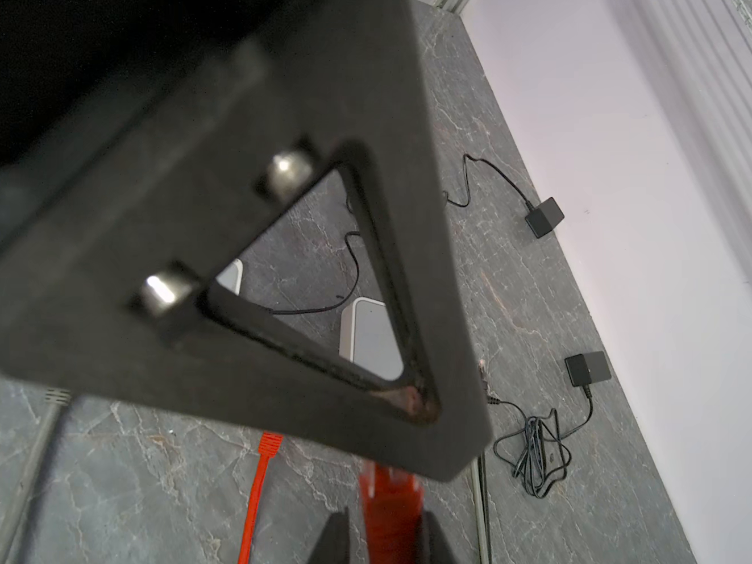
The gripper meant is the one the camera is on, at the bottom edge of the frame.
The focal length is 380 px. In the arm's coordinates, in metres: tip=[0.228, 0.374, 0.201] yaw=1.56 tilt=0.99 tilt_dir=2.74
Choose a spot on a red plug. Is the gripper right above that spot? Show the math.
Red plug: at (391, 488)
Spot straight below the gripper: (375, 534)
Error right in the picture ≈ -0.003 m
Error up in the picture ≈ 0.009 m
Picture right, in the arm's axes = (cos(yaw), sin(yaw)) = (cos(1.56), sin(1.56)) = (0.011, 1.000)
Picture up, in the arm's axes = (-sin(yaw), cos(yaw)) = (-1.000, 0.011)
Move = error right * picture right + error up * picture up = -0.003 * (0.011, 1.000) + 0.009 * (-1.000, 0.011) = (-0.009, -0.003) m
Target = tip + move = (0.228, 0.374) + (-0.009, -0.003) = (0.219, 0.371) m
Distance to move = sqrt((-0.009)^2 + (-0.003)^2) = 0.009 m
Lined up (within 0.02 m)? 0.009 < 0.02, so yes
